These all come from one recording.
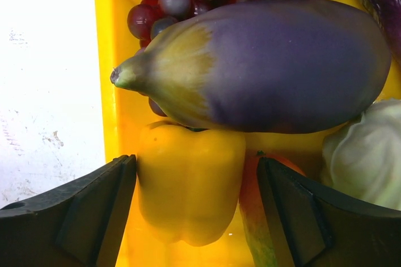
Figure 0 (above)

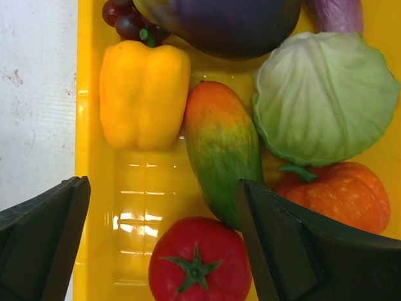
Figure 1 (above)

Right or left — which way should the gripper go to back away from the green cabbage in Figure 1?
Left.

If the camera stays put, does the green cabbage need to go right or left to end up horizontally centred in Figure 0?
Left.

